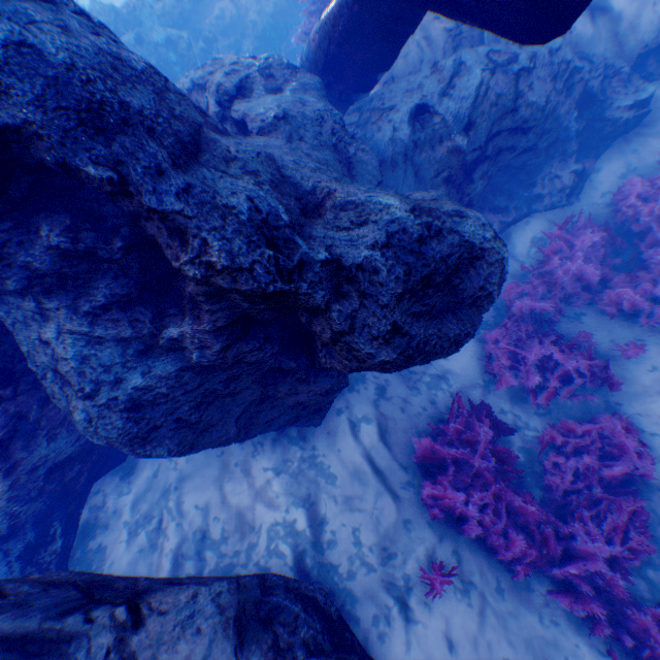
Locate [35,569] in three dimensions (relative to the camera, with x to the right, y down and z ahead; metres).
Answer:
(-4.15, 3.38, 4.65)

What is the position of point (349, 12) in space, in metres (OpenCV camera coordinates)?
(0.27, -4.41, 4.59)

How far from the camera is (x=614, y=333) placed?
6.19 m

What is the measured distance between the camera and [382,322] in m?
3.16

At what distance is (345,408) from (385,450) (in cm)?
94

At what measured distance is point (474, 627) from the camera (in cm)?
400

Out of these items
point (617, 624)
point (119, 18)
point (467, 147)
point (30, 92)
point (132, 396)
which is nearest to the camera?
point (30, 92)

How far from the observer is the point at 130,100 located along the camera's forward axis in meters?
2.83

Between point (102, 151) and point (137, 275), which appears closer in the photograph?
point (102, 151)

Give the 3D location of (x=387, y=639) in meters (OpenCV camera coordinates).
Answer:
(0.67, 3.63, 3.87)

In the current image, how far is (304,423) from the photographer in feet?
17.7

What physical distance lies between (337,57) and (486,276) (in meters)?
4.75

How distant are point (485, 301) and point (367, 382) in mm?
3069

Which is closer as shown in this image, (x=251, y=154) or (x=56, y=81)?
(x=56, y=81)

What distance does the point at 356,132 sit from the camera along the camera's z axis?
6.20 m

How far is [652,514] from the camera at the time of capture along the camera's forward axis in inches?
192

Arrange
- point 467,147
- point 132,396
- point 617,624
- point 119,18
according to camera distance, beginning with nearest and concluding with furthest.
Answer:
point 132,396
point 617,624
point 467,147
point 119,18

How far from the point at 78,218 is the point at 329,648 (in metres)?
4.92

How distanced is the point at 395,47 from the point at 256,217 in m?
3.92

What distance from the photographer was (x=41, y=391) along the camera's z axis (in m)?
4.55

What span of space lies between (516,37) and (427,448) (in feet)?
17.3

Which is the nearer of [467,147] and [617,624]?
[617,624]

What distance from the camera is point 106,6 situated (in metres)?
12.2
